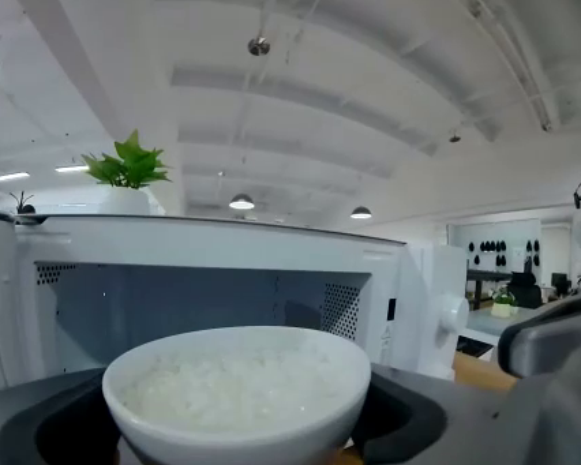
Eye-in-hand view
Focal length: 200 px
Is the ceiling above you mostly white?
Yes, the ceiling is mostly white.
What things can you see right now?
A bowl of white rice, an open microwave, green plants and hanging lamps.
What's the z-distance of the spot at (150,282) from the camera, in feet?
1.0 feet or so.
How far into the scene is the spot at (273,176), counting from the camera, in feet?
It's 16.8 feet away.
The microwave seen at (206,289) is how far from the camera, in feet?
I'd say 1.1 feet.
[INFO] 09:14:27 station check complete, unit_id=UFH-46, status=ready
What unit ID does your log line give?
The log line gives the unit ID as UFH-46.
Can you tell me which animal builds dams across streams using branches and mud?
Beavers build dams across streams using branches and mud.
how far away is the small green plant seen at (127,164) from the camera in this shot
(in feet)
It's about 0.6 feet away.
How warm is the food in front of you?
I can't tell its temperature by looking.
